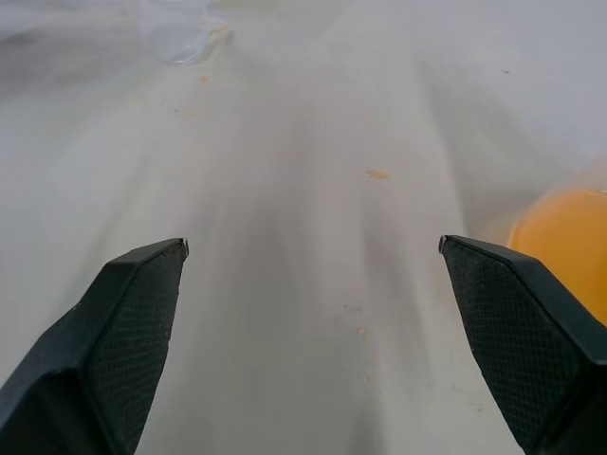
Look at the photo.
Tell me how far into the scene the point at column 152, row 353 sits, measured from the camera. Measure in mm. I'd estimate 77 mm.
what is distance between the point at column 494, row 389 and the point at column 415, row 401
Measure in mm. 55 mm or so.
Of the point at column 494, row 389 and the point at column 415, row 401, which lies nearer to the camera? I'd say the point at column 494, row 389.
